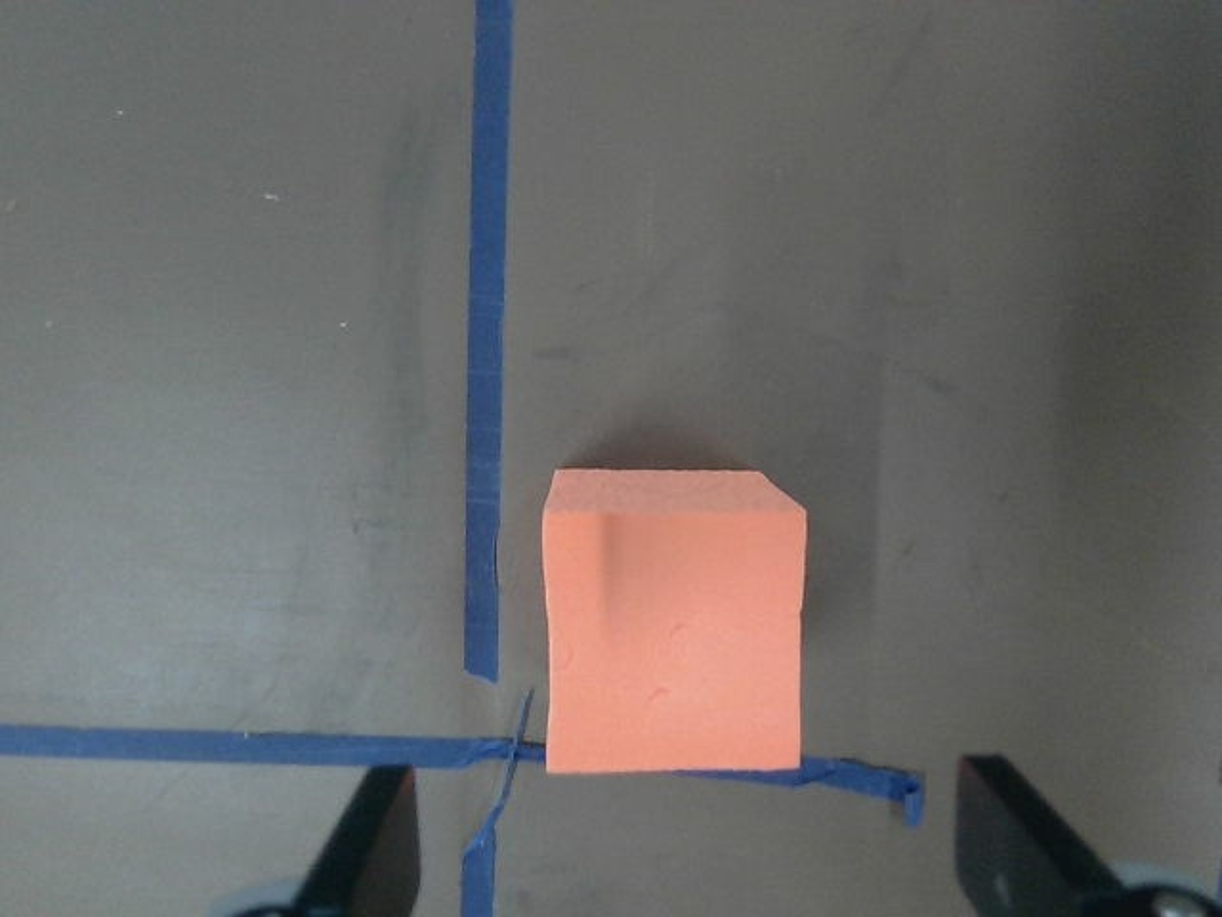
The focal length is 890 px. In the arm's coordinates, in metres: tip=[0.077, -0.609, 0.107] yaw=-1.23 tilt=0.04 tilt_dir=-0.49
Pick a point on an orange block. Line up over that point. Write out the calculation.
Orange block: at (673, 568)
Going straight down, the gripper lands at: (664, 700)
Error right in the image ≈ 0.002 m
Error up in the image ≈ 0.031 m
Image right, in the arm's axes = (cos(yaw), sin(yaw)) = (cos(-1.23), sin(-1.23)) = (0.334, -0.942)
Image up, in the arm's axes = (-sin(yaw), cos(yaw)) = (0.942, 0.334)
Move = error right · image right + error up · image up = 0.002 · (0.334, -0.942) + 0.031 · (0.942, 0.334) = (0.030, 0.008) m
Goal = tip + move = (0.077, -0.609) + (0.030, 0.008) = (0.107, -0.601) m
Distance to move = √(0.030² + 0.008²) = 0.031 m
Lined up before the move (within 0.02 m)? 0.031 ≥ 0.02, so no
